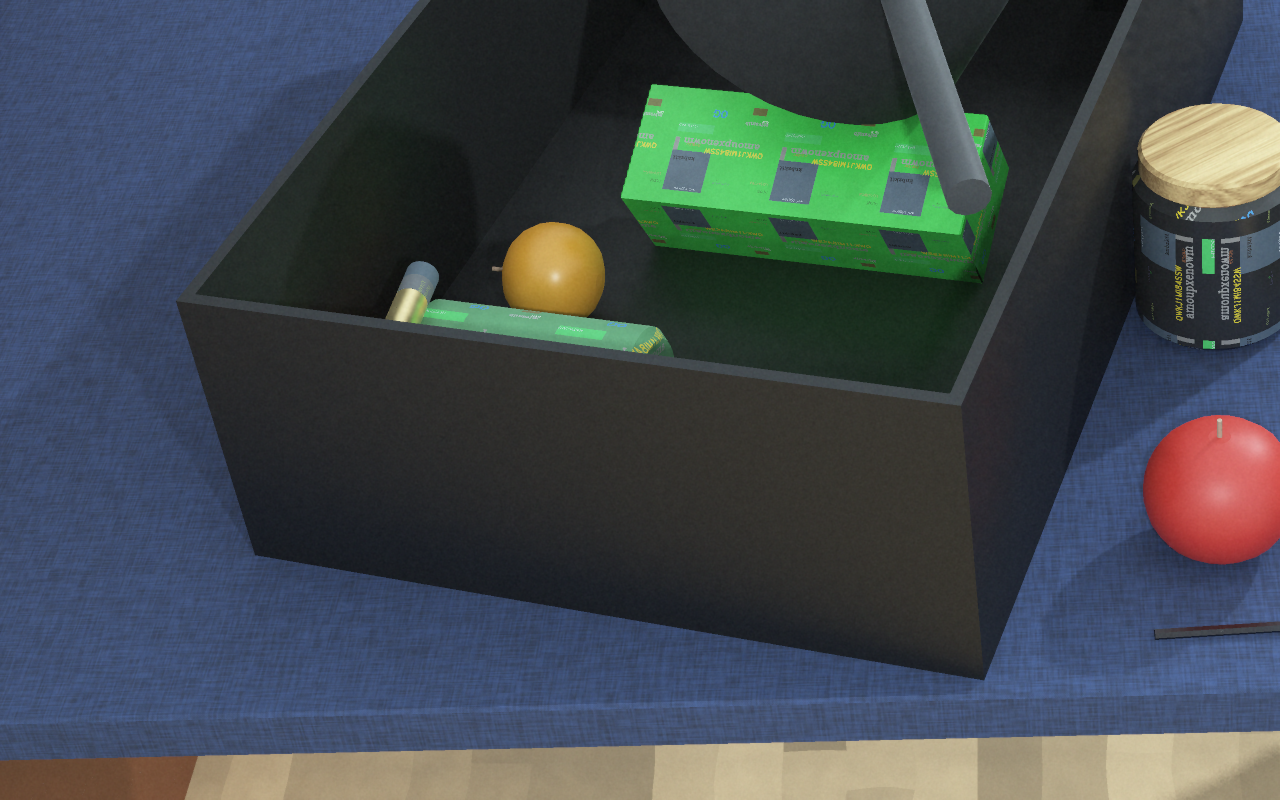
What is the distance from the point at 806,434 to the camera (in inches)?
47.72

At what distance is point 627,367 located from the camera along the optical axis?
1.227 meters

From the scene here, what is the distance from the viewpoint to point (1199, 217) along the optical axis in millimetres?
1380

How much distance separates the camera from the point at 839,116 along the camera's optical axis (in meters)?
1.452

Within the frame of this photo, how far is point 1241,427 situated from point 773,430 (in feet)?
0.783

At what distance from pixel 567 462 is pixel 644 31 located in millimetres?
564

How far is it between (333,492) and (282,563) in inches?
2.77

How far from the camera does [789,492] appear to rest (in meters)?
1.240

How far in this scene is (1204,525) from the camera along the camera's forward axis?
1.272m

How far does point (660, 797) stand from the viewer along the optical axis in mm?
2234

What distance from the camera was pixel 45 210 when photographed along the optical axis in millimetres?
1712

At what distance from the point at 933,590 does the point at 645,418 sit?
0.157 m

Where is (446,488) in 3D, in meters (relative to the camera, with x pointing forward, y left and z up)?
(1.327, 0.096, -0.044)

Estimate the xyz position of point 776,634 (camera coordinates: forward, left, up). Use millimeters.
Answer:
(1306, -67, -115)

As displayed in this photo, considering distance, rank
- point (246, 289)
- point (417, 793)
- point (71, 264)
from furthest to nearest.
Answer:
point (417, 793), point (71, 264), point (246, 289)

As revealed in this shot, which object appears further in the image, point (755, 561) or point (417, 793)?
point (417, 793)

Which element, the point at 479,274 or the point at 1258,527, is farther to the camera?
the point at 479,274
